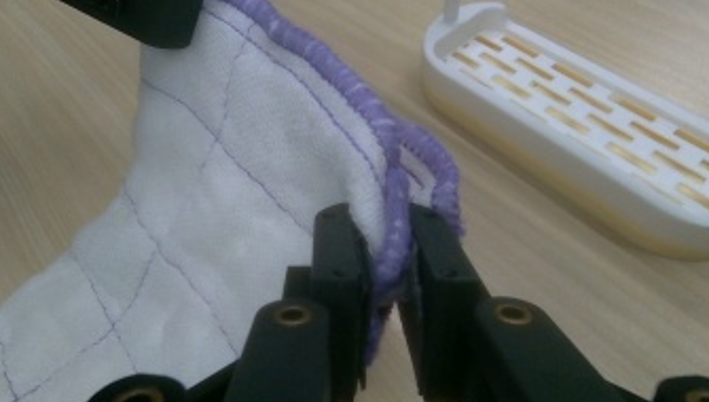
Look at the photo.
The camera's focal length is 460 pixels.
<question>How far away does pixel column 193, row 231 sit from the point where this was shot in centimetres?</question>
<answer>16.3</answer>
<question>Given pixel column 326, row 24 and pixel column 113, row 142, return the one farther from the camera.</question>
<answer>pixel column 326, row 24</answer>
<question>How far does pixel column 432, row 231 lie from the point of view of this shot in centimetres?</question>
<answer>8.9</answer>
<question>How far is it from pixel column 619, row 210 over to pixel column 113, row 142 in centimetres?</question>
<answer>24.8</answer>
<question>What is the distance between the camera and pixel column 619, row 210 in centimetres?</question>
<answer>18.9</answer>
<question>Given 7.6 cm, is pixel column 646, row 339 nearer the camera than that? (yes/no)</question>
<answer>No.</answer>
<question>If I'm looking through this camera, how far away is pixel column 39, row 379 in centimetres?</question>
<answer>17.1</answer>
